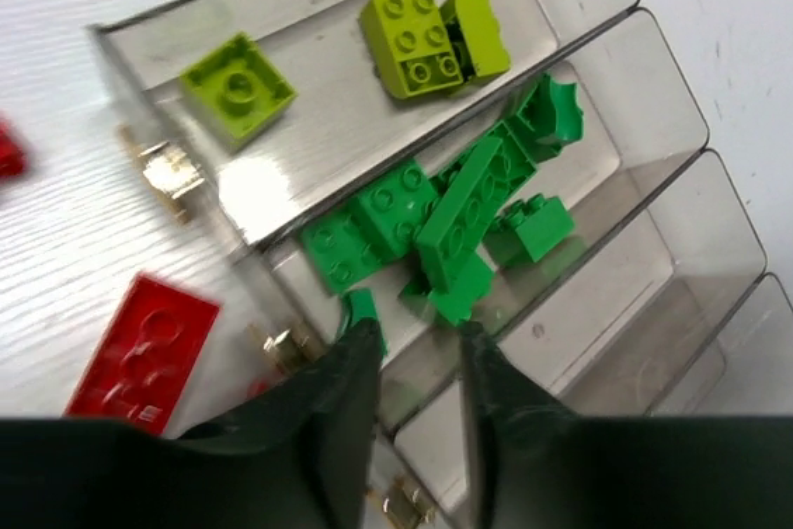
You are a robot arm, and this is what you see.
1. Which way, and how far, should the hand shift sideways to be centered on the small green lego at [239, 93] in cm? Tell me briefly.
Maybe 7.5 centimetres to the left.
2. Measure the gap from the fingertips to the yellow-green lego at [407, 37]. Give it in cm. Answer in a sentence.
That's about 16.0 centimetres.
3. Left of the end effector or right of it, where's the green brick at [344, 257]? Answer in a sentence.
The answer is left.
4. camera to the green brick at [344, 257] distance pls
Give it in cm. Answer in a sentence.
Its depth is about 24.2 centimetres.
